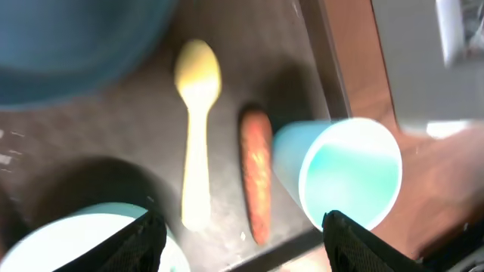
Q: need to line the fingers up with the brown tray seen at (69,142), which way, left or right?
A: left
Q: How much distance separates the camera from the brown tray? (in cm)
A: 18.8 cm
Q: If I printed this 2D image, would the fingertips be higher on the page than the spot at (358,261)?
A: yes
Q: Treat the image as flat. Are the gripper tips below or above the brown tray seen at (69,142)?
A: below
